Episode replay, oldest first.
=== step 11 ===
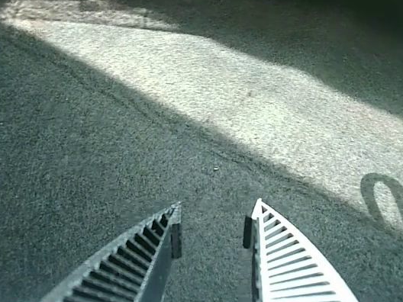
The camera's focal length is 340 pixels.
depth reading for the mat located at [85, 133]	26.0 centimeters
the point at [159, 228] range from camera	12.0 centimeters
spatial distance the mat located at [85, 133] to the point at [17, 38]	14.7 centimeters
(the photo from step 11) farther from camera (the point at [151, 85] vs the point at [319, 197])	The point at [151, 85]
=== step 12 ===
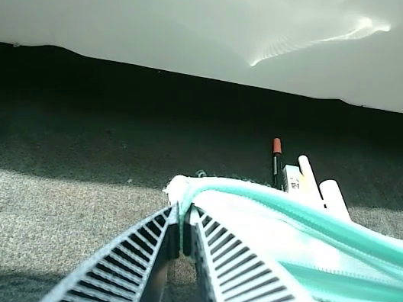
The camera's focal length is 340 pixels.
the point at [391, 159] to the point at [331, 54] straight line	18.1 centimeters
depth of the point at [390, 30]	38.3 centimeters
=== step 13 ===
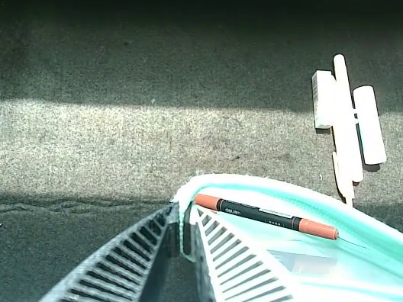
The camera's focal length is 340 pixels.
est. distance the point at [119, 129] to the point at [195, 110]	6.6 centimeters
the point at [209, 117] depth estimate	30.1 centimeters
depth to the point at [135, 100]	30.3 centimeters
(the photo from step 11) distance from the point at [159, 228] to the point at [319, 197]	13.0 centimeters
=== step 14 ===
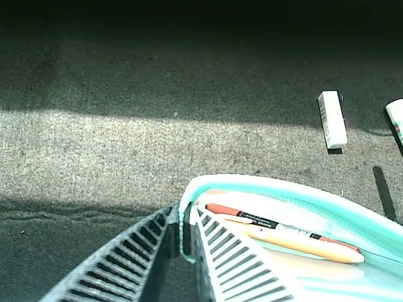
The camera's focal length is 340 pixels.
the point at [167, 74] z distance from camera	35.8 centimeters
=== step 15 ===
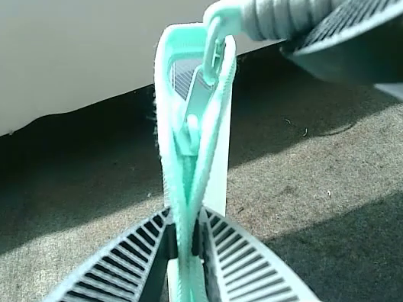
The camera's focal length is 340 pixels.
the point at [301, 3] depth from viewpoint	10.9 centimeters
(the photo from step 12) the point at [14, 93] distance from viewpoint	45.4 centimeters
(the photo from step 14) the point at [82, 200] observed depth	31.6 centimeters
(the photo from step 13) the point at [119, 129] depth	29.5 centimeters
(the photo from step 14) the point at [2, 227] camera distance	30.8 centimeters
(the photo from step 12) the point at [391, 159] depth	47.2 centimeters
